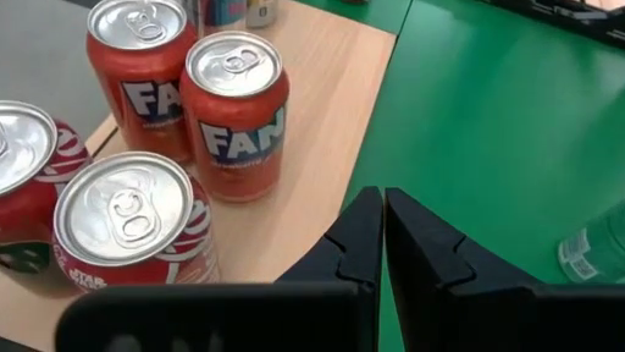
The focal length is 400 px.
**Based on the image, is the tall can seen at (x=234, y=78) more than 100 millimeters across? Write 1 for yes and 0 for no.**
0

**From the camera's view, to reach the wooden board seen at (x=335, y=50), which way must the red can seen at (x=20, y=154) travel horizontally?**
right

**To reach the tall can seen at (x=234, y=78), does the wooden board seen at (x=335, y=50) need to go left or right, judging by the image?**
left

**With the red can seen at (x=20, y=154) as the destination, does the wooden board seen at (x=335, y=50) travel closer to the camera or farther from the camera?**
closer

